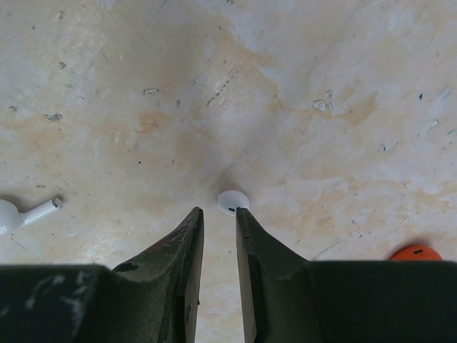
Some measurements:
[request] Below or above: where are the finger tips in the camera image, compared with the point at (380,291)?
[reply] above
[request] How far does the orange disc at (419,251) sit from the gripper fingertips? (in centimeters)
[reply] 19 centimeters
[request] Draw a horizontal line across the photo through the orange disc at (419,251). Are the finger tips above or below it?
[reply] above
